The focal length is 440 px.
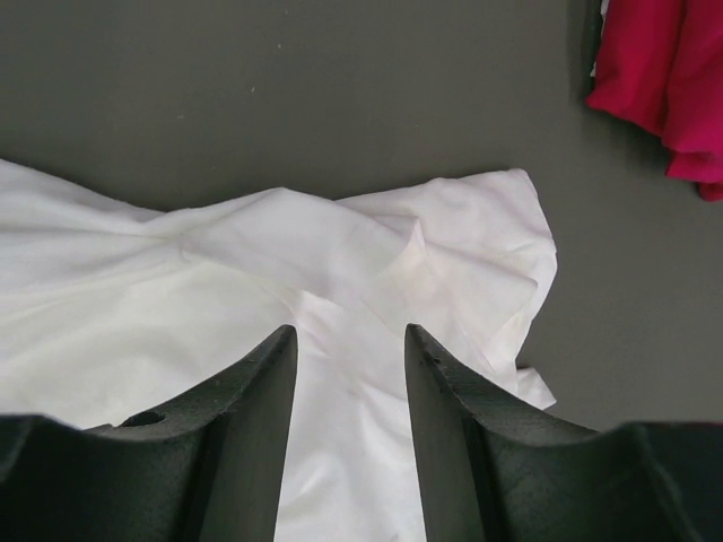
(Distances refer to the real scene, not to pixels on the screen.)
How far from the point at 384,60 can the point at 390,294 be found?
13.2 centimetres

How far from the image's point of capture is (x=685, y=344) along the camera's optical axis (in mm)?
333

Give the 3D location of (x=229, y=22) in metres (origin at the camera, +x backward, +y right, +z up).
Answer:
(-0.221, -0.066, 0.127)

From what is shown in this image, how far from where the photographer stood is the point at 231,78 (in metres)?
0.222

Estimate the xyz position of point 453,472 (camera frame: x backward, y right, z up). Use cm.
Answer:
(-7.5, 1.6, -3.4)

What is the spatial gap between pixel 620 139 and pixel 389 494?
10.96 inches

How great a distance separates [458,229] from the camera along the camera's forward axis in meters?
0.238

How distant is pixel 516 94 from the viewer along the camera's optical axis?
277 mm

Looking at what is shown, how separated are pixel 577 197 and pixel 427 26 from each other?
0.480 ft

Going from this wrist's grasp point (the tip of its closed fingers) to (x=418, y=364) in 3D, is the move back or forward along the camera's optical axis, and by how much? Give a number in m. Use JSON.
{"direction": "back", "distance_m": 0.035}

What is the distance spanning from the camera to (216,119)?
220 mm

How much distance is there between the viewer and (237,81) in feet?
0.732

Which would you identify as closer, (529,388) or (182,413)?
(182,413)

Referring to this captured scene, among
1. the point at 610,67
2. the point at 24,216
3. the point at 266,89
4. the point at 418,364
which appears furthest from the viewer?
the point at 610,67

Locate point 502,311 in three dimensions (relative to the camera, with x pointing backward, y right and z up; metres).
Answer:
(-0.234, 0.074, -0.019)

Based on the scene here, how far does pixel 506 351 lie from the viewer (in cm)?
26.0

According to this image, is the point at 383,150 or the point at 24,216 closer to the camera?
the point at 24,216

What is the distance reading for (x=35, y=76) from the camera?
19.5 cm

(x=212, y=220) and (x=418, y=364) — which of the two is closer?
(x=418, y=364)

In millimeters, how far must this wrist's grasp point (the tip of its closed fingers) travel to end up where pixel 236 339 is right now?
82

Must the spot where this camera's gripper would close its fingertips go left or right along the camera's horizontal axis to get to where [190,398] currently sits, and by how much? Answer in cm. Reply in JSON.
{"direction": "left", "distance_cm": 3.0}

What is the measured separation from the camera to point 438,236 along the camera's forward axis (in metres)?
0.236

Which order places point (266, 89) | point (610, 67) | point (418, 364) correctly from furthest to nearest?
point (610, 67)
point (266, 89)
point (418, 364)

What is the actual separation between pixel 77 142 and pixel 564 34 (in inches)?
11.59

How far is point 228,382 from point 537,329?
0.240 meters

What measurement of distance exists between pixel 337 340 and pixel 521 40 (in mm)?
220

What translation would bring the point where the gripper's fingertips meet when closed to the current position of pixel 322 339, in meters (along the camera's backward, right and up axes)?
(-0.074, -0.016, -0.012)
